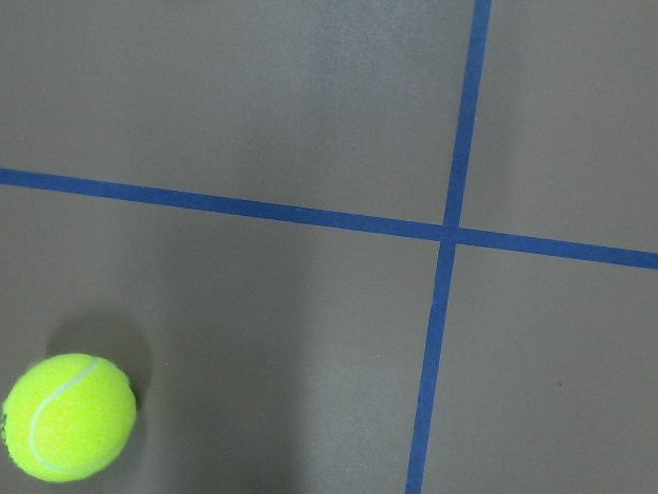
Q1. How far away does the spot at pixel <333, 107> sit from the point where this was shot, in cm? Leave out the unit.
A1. 30.4

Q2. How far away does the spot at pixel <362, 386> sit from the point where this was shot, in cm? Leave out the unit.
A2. 31.0

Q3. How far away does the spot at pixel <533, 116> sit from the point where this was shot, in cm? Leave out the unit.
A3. 30.1

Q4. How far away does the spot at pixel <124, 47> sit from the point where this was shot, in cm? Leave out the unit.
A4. 30.5

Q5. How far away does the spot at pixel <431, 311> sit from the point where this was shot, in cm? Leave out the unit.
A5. 30.7

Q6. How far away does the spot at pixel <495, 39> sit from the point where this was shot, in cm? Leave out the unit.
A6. 29.9

